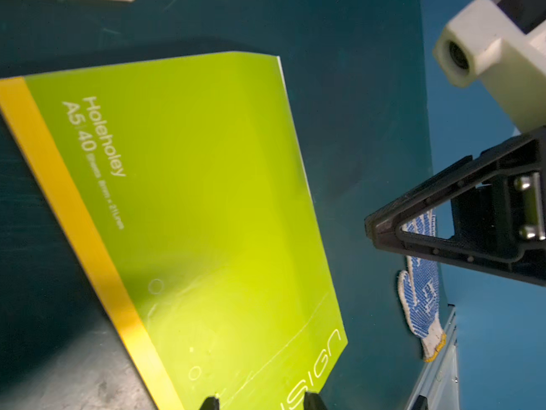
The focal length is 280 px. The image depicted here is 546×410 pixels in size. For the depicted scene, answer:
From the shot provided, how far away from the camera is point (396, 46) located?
33.6cm

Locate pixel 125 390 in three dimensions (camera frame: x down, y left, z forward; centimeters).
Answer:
(7.7, 6.6, 11.6)

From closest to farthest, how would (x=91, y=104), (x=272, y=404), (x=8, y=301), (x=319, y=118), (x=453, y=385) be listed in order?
(x=8, y=301) → (x=91, y=104) → (x=272, y=404) → (x=319, y=118) → (x=453, y=385)

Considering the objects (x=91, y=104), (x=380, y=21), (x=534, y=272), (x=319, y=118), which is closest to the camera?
(x=91, y=104)

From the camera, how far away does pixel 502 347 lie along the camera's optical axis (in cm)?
49.9

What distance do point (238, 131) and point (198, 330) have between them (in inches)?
4.12

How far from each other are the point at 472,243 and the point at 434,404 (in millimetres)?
418

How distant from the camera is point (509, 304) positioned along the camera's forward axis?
1.553ft

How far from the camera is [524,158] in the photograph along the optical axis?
0.446ft

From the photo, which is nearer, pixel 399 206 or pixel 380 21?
pixel 399 206

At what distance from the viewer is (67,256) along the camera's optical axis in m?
0.10

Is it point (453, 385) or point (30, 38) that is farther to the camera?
point (453, 385)

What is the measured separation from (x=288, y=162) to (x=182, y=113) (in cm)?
7.9

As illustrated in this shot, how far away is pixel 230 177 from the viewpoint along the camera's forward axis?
159 mm

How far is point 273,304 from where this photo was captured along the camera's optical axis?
18.1 centimetres

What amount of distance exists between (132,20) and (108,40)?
0.01 metres

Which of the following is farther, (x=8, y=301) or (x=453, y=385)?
(x=453, y=385)

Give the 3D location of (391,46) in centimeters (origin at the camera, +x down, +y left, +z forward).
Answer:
(-15.7, -12.6, 32.3)

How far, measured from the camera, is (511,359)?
1.629 ft

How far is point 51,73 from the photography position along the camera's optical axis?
0.342 ft

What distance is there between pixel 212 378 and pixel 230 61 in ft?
0.54

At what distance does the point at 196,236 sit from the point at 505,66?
17.7 cm

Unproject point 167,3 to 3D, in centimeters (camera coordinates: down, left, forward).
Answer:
(-8.7, 4.9, 13.8)
